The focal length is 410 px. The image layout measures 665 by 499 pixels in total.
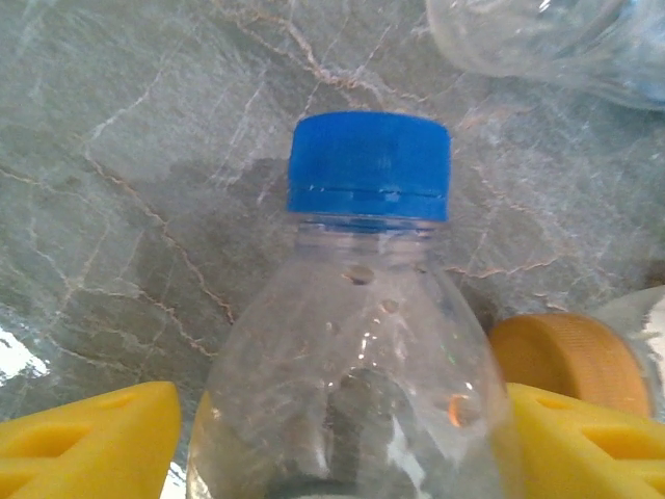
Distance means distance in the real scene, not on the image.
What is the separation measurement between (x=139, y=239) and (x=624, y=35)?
162 millimetres

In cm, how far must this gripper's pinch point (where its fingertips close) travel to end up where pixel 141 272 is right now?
5.4

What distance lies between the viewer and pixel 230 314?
0.104 meters

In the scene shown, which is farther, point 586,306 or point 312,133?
point 586,306

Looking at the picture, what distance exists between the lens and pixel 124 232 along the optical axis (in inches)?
3.75

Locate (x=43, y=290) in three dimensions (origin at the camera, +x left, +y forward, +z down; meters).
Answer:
(0.064, 0.092, 0.009)

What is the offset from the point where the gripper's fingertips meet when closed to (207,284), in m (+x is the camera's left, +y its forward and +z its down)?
(0.031, 0.009, -0.026)

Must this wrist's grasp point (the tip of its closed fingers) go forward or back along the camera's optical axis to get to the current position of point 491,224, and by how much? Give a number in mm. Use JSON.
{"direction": "forward", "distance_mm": 32}

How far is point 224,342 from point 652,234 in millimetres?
153

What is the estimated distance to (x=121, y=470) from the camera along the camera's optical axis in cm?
6.9

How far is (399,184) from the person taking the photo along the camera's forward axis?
0.064m

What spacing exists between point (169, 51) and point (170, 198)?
1.34 inches

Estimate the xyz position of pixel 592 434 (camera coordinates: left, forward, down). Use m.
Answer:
(-0.046, 0.070, 0.032)

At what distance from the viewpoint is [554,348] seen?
0.096 m

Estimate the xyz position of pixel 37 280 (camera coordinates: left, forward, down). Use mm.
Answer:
(65, 91, 7)

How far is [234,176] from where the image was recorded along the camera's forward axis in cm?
10.2

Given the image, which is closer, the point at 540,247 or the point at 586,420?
the point at 586,420

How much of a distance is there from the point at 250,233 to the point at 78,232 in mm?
39

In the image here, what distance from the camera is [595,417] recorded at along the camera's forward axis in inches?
2.88

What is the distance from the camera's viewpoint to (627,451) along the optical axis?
7.1 centimetres

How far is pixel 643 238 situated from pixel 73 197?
18.0 centimetres

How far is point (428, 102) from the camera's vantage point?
115 mm

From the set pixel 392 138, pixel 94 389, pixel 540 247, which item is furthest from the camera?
pixel 540 247

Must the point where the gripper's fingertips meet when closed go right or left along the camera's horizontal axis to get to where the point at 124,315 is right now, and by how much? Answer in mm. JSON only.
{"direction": "left", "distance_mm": 50}

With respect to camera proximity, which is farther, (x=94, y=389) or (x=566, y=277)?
(x=566, y=277)

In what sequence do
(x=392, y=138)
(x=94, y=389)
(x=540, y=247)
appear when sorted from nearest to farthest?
(x=392, y=138) < (x=94, y=389) < (x=540, y=247)

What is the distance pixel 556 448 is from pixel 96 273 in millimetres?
100
